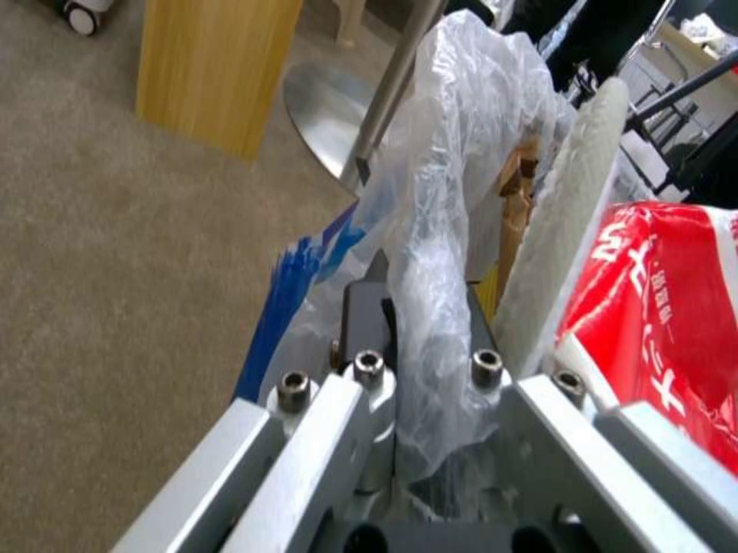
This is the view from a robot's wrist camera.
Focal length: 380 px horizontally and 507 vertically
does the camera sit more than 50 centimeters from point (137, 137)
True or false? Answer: true
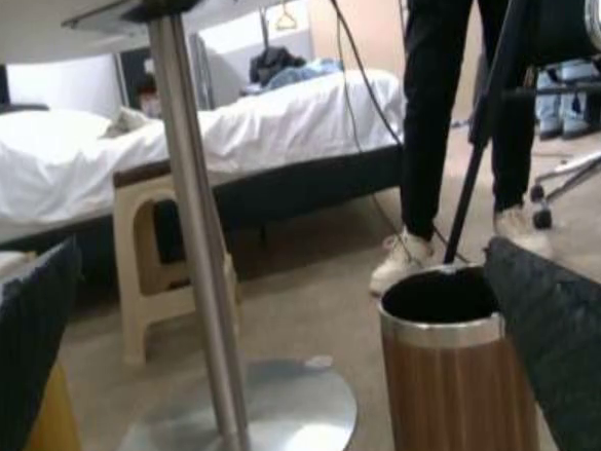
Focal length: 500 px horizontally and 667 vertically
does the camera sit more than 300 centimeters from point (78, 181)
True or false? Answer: false
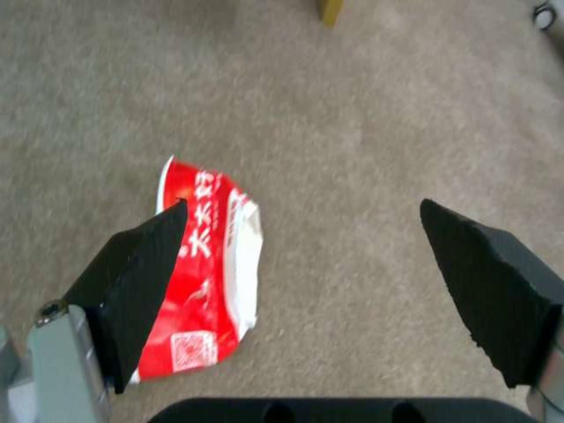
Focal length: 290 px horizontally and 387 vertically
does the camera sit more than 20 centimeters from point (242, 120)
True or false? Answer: true
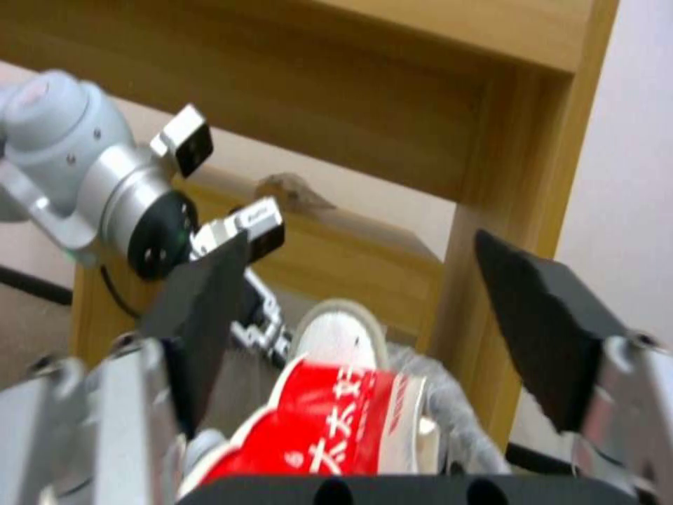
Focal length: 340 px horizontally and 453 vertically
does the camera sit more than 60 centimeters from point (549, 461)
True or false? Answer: true
